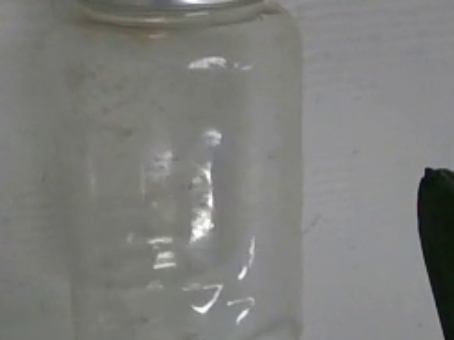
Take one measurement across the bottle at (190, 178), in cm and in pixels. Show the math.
Real size: about 8.6 cm
Endpoints: (64, 184), (302, 173)
Size in pixels = sqrt((302 - 64)^2 + (184 - 173)^2) = 238 px
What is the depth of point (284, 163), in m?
0.263
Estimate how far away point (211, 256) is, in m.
0.249
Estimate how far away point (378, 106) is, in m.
0.267
